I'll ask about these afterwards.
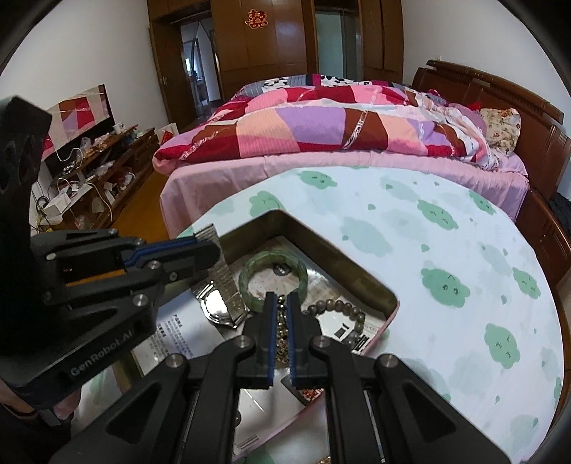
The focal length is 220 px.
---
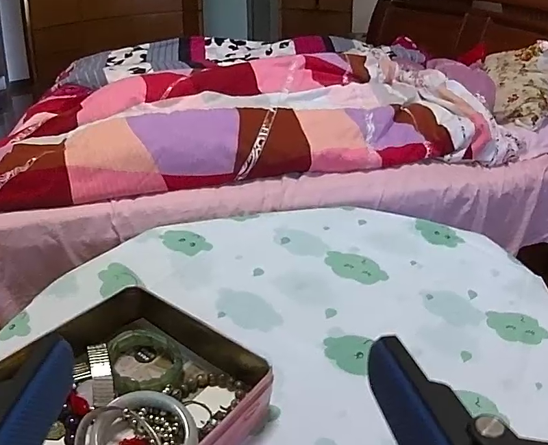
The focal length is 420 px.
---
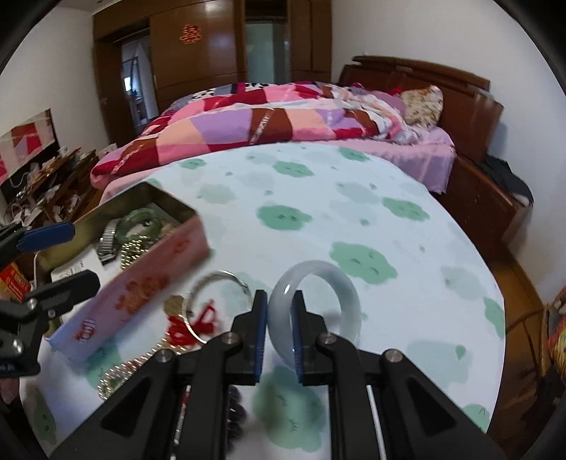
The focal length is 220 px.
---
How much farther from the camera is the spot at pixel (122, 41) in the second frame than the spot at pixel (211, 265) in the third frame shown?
2672 mm

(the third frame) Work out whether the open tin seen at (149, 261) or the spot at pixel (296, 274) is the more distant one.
the open tin seen at (149, 261)

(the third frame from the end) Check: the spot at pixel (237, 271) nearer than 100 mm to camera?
nope

